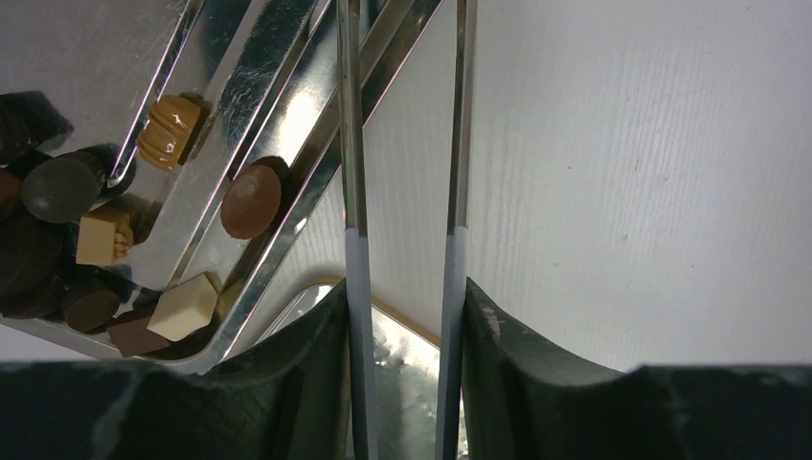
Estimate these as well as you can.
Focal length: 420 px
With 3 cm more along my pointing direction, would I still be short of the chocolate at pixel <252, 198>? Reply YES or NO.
YES
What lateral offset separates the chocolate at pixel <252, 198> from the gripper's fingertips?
left by 7.1 cm
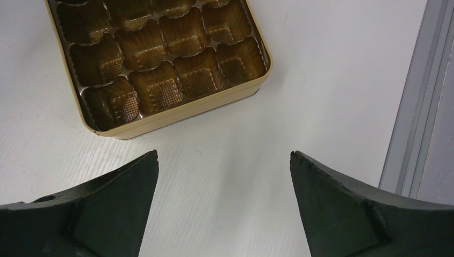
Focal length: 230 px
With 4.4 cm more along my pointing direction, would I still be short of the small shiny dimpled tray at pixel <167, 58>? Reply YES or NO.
YES
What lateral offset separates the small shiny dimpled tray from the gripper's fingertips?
left by 5.2 cm
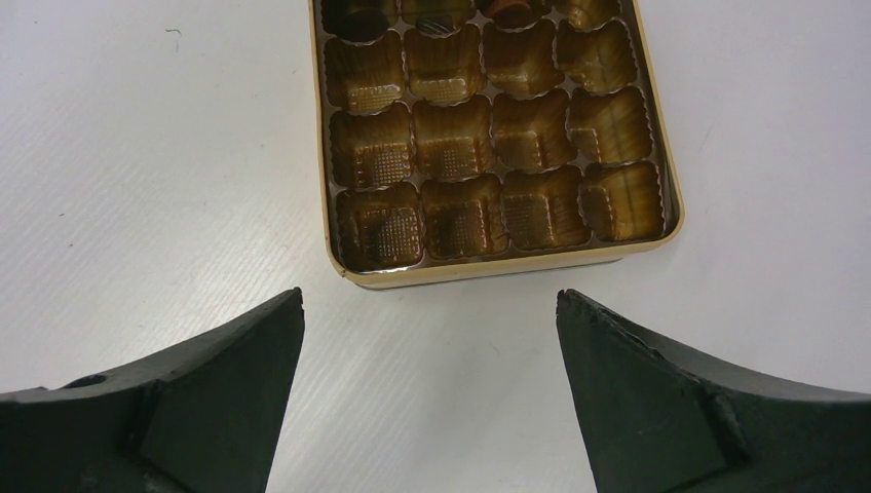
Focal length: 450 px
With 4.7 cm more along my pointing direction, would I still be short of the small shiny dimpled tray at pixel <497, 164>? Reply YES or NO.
YES
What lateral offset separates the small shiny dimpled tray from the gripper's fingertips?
right by 3.4 cm
